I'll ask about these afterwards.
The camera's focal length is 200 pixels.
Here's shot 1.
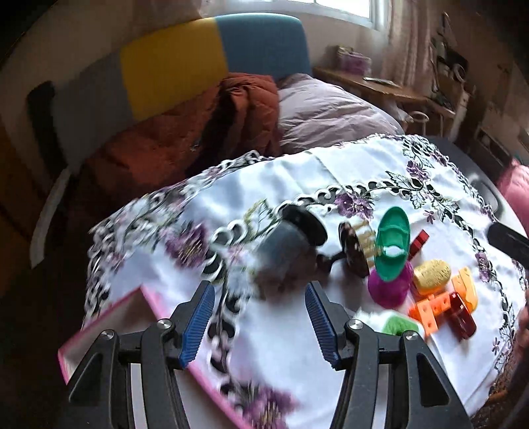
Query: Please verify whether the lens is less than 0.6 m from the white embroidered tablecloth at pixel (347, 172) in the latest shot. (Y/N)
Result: Y
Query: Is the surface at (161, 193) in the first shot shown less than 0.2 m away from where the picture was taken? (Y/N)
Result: N
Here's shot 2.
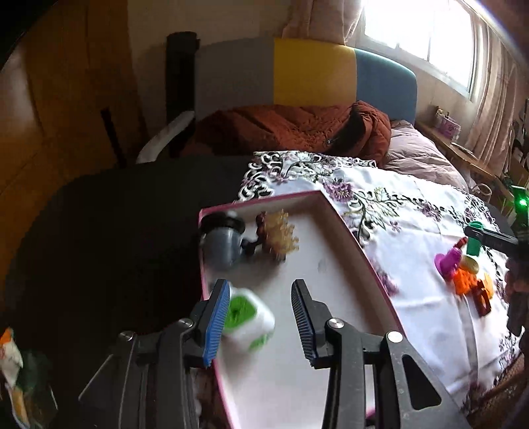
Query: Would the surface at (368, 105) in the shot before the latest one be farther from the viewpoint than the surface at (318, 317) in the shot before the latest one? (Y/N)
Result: Y
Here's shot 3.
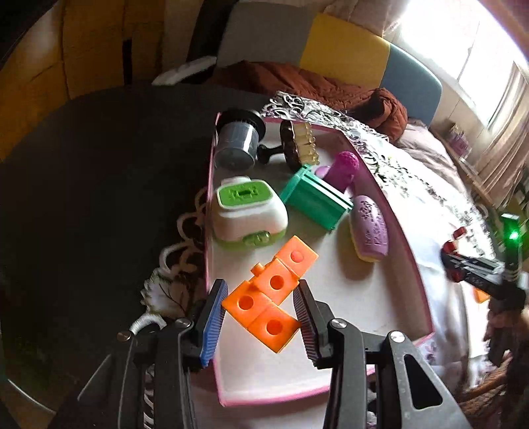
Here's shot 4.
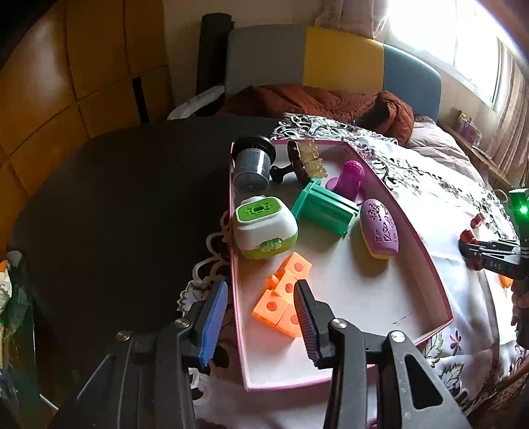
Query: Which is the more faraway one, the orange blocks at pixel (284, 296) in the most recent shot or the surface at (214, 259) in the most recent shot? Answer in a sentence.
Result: Checking the orange blocks at pixel (284, 296) in the most recent shot against the surface at (214, 259) in the most recent shot, the farther from the camera turns out to be the surface at (214, 259) in the most recent shot.
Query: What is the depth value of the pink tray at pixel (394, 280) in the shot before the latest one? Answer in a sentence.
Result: The pink tray at pixel (394, 280) in the shot before the latest one sits 0.174 m from the camera.
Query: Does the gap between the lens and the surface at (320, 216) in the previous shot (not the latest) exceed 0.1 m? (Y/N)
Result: Y
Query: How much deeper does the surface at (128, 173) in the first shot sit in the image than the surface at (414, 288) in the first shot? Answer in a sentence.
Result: Relative to the camera, the surface at (128, 173) in the first shot is deeper than the surface at (414, 288) in the first shot by 0.232 m.
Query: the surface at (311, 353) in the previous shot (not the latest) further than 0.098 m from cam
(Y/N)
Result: N
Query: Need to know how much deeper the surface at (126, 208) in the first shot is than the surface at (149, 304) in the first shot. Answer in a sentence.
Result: How much farther the surface at (126, 208) in the first shot is than the surface at (149, 304) in the first shot from the camera: 0.103 m.
